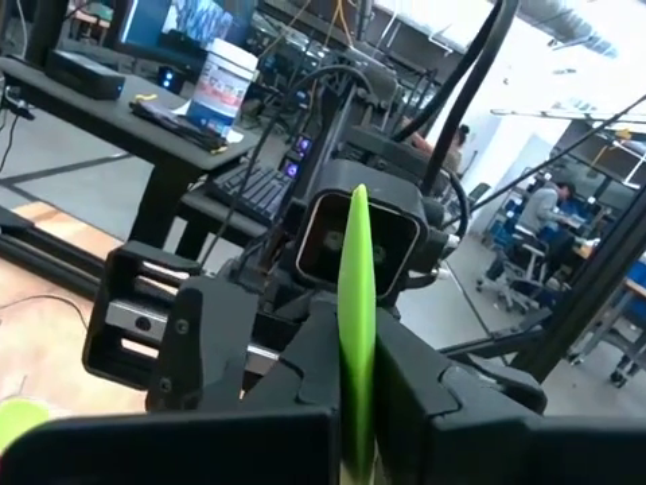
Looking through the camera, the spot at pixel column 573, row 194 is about 493.3 cm away.
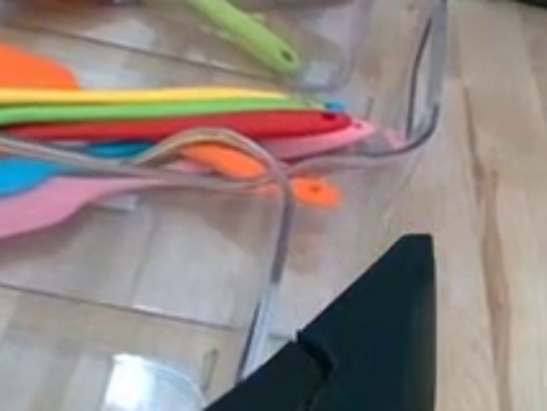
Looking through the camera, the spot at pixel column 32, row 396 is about 30.6 cm away.
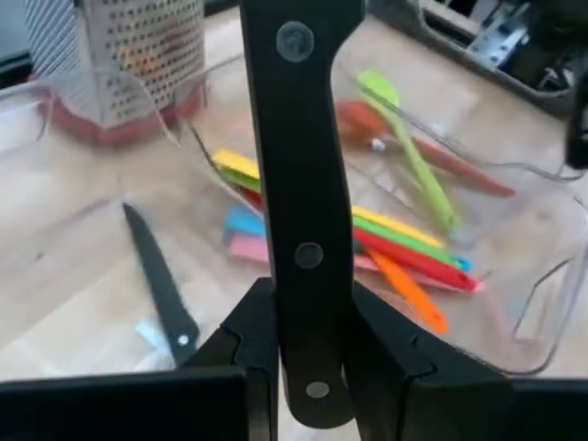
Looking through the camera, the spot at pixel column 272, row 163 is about 7.8 cm away.
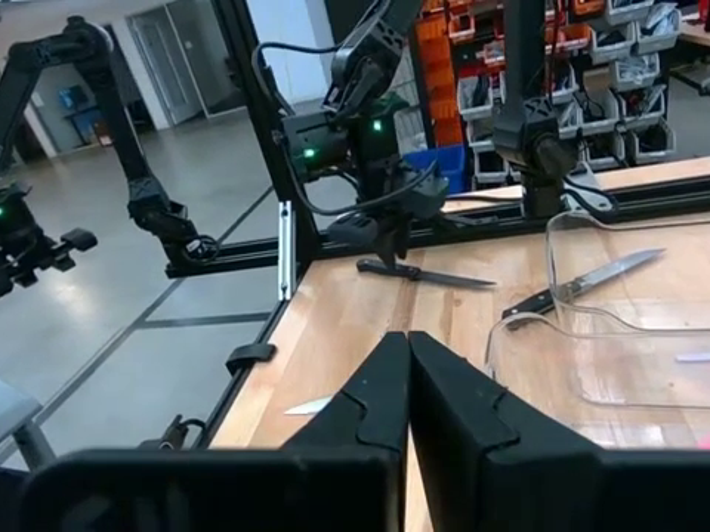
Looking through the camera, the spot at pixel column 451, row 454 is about 6.8 cm away.
